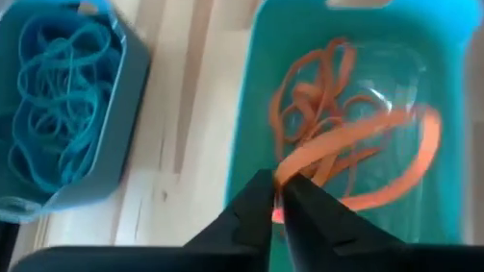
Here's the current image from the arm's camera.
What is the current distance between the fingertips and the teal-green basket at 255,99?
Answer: 6.7 centimeters.
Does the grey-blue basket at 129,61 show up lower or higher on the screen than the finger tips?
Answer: The grey-blue basket at 129,61 is higher in the image.
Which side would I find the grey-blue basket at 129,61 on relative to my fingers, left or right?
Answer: Pretty sure it's left.
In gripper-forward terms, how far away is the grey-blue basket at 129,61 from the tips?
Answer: Roughly 12.3 centimeters.
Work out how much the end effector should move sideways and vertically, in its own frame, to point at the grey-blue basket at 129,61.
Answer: Shift 9.5 centimeters left and 2.7 centimeters up.
